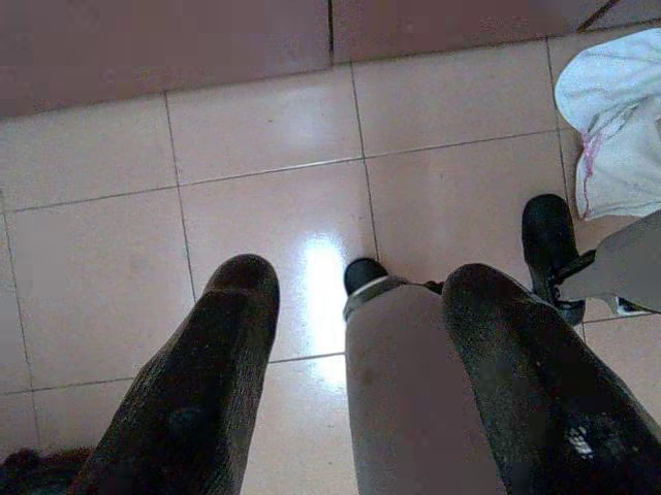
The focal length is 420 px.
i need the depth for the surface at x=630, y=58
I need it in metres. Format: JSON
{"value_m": 0.625}
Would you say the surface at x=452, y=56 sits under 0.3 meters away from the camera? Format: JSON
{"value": false}
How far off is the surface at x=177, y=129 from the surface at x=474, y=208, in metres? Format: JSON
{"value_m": 0.482}
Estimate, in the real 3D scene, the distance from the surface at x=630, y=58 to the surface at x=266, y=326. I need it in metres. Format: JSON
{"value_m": 0.767}
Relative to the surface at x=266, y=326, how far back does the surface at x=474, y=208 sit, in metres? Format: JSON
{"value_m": 0.552}
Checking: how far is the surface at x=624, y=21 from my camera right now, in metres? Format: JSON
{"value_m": 0.589}
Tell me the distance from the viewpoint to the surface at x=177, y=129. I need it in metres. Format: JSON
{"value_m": 0.656}
